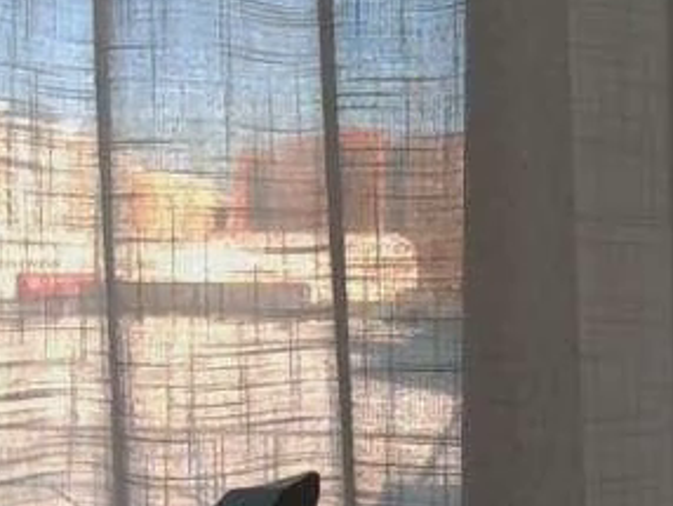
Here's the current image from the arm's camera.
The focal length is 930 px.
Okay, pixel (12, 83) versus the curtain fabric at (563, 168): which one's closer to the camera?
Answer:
The curtain fabric at (563, 168).
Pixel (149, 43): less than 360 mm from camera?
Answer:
No.
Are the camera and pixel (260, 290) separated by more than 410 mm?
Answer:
Yes.
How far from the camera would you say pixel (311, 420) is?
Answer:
About 532 mm.
